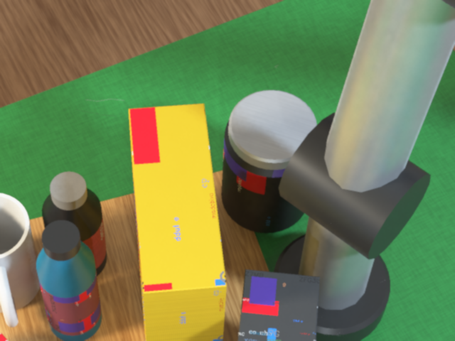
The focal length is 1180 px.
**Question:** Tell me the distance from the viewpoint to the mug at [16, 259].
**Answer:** about 99 cm

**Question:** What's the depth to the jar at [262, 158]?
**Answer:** about 100 cm

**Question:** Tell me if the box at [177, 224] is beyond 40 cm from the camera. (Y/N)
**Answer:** Y

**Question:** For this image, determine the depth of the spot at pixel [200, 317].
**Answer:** about 89 cm

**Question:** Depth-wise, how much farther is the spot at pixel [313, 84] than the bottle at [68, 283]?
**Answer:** about 25 cm

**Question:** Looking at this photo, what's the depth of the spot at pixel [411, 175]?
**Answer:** about 87 cm

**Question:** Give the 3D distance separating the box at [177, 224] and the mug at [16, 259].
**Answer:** about 18 cm

